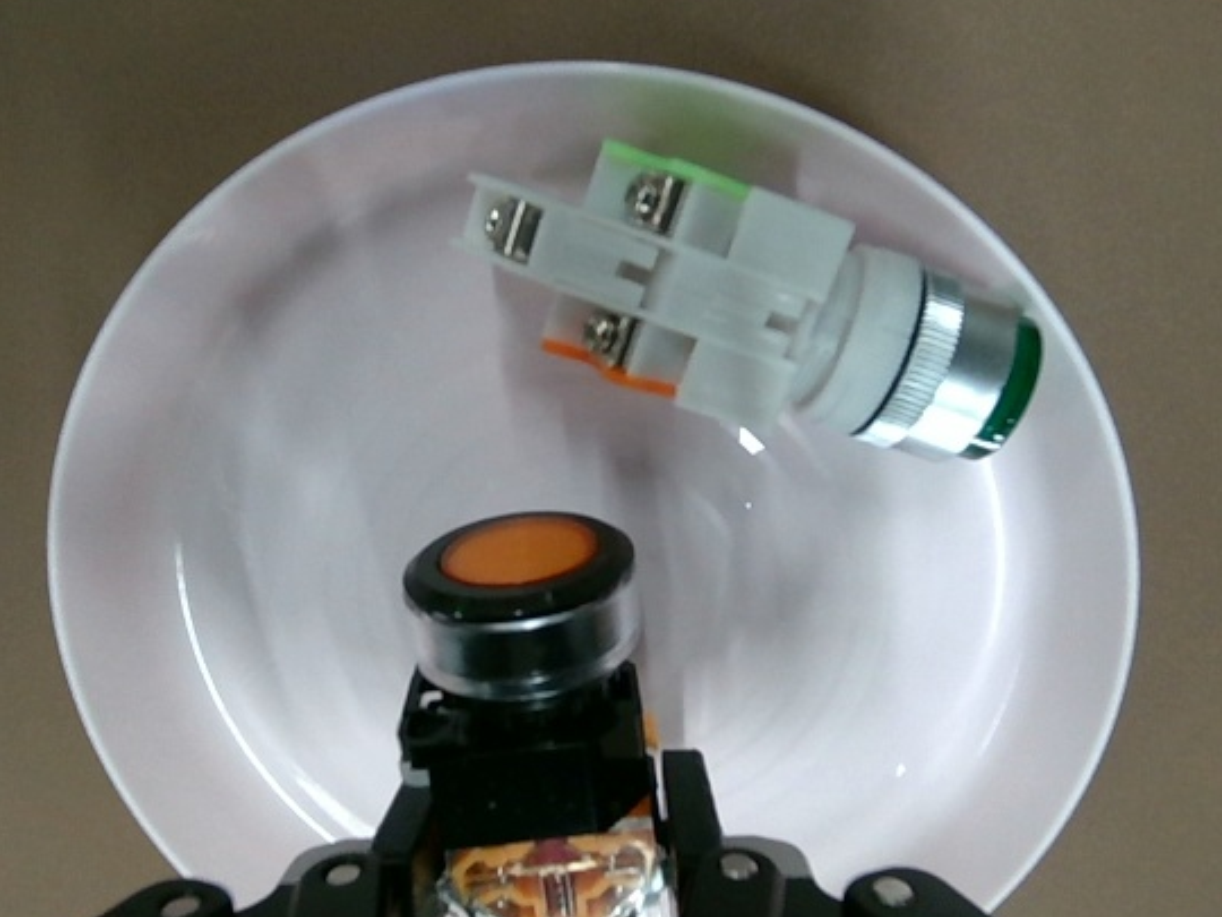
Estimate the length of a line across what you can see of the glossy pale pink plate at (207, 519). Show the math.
Physical size ≈ 17.4 cm
Opposite edges: (53, 483), (1130, 486)
Size in pixels = √((1130 - 53)² + (486 - 483)²) = 1077 px
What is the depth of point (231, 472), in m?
0.16
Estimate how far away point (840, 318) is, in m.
0.12
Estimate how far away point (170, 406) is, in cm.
15.0
